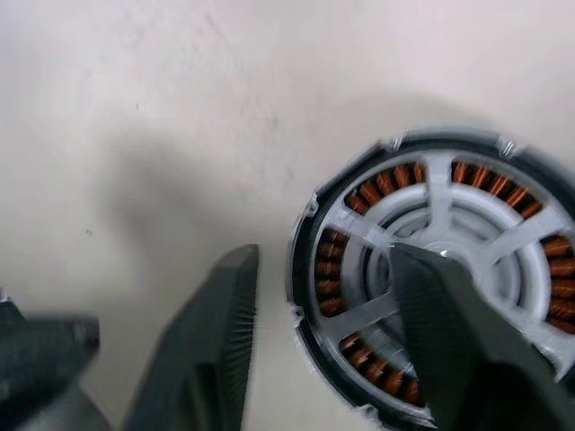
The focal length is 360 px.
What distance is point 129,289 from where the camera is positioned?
159 millimetres

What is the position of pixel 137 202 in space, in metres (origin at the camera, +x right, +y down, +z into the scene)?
(-0.067, -0.006, 0.164)

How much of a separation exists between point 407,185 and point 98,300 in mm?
144

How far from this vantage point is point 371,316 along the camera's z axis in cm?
10.1

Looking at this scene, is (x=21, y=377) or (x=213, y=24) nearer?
(x=21, y=377)

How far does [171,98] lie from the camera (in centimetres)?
16.8

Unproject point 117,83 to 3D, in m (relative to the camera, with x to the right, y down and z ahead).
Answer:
(-0.083, -0.066, 0.176)

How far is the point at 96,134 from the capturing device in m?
0.175

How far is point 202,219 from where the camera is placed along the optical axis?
0.154 meters

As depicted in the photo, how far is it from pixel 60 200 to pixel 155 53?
87 mm

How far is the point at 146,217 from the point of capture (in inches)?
6.37

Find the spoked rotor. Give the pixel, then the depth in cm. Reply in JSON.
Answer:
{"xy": [439, 194], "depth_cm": 10.0}

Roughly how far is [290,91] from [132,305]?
0.117 meters

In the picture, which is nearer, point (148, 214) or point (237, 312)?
point (237, 312)

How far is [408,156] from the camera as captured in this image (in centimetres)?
10.3

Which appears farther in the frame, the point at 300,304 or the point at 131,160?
the point at 131,160

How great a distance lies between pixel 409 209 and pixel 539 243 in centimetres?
3.4

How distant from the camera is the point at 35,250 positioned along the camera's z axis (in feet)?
0.578
